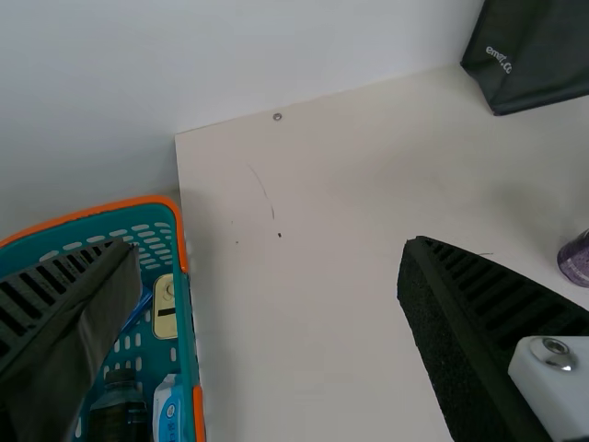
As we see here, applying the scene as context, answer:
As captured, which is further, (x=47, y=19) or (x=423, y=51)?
(x=423, y=51)

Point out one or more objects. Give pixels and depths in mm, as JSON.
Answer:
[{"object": "dark bottle", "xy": [119, 405], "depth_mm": 473}]

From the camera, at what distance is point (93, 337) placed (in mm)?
86

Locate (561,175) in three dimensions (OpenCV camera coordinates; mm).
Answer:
(361, -54, 480)

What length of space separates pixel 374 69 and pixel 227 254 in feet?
1.205

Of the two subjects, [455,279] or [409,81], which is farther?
[409,81]

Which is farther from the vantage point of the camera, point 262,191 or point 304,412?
point 262,191

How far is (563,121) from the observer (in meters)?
0.521

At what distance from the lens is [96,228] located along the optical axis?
49.7cm

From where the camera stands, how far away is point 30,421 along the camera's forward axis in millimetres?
66

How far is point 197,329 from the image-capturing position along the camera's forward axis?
17.17 inches

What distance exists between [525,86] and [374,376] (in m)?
0.454

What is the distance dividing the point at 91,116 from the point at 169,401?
41.1cm

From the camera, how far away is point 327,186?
510 mm

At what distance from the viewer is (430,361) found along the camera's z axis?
9.3 centimetres

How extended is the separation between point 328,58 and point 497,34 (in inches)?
9.39

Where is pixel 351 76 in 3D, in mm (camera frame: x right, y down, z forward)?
(90, -220, 569)

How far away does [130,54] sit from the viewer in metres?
0.449
